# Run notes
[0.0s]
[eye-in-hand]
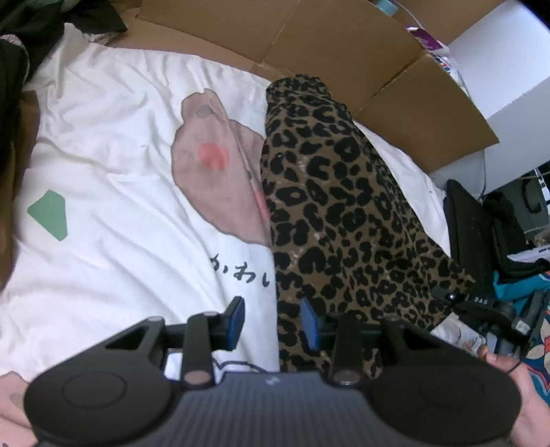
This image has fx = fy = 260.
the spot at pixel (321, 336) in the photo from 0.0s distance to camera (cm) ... 10
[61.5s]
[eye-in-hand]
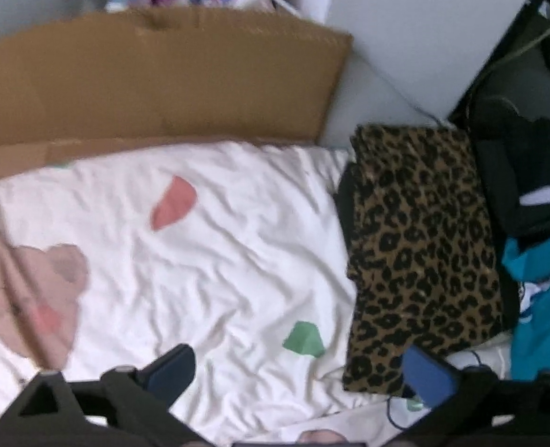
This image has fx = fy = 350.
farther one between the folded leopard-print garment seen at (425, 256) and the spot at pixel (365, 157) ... spot at pixel (365, 157)
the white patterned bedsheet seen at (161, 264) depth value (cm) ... 39
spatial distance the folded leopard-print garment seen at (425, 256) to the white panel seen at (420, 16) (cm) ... 28
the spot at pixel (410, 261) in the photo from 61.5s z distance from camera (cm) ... 35
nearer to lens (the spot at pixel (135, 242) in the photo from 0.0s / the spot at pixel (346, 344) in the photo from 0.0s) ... spot at pixel (346, 344) in the photo from 0.0s
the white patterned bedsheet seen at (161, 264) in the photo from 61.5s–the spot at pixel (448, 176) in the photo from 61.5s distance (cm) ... 37
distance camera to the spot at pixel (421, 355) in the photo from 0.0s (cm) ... 6
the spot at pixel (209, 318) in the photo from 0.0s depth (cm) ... 10
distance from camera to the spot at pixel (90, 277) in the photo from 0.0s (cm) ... 18
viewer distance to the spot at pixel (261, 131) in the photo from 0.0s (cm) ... 34
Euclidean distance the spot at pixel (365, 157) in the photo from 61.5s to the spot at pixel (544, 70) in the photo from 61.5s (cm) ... 47
